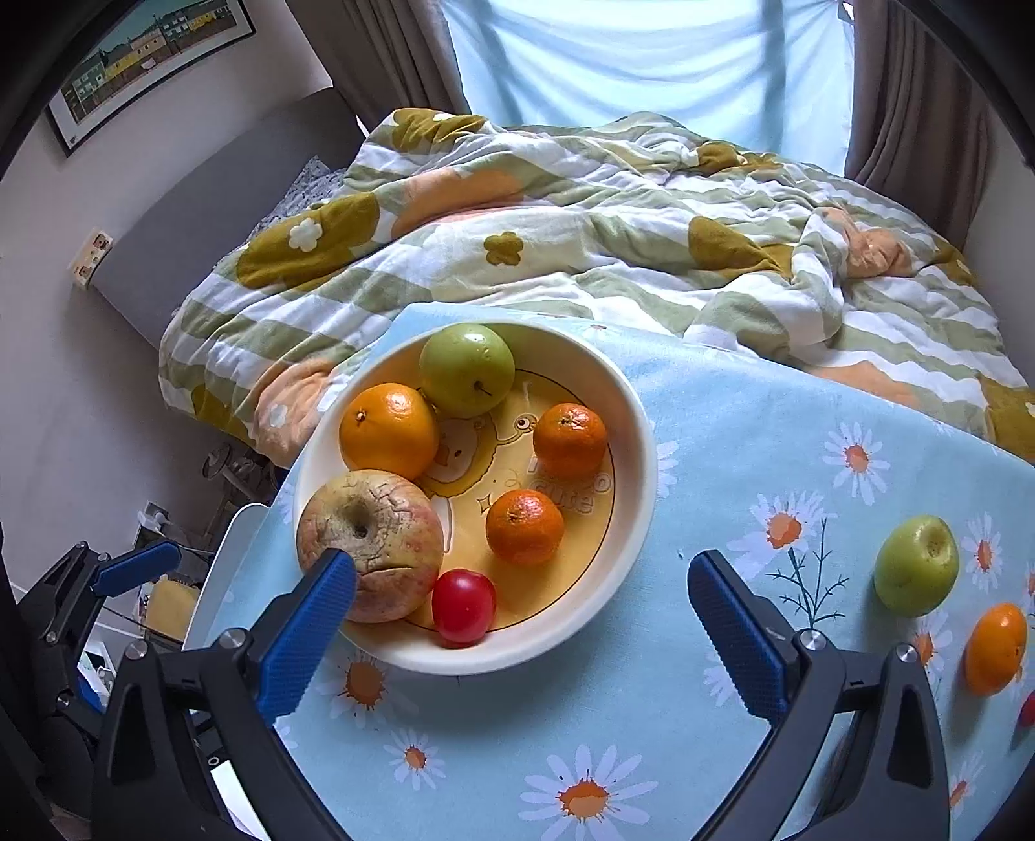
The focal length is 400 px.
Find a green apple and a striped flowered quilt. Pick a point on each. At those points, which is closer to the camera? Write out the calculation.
Green apple: at (465, 363), depth ≈ 20.7 cm
Striped flowered quilt: at (638, 220), depth ≈ 55.1 cm
Depths: 20.7 < 55.1
Closer: green apple
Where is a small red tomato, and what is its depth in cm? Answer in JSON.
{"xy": [461, 597], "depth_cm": 16.4}
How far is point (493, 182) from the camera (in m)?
0.65
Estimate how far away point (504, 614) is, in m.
0.18
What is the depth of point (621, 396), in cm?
19.4
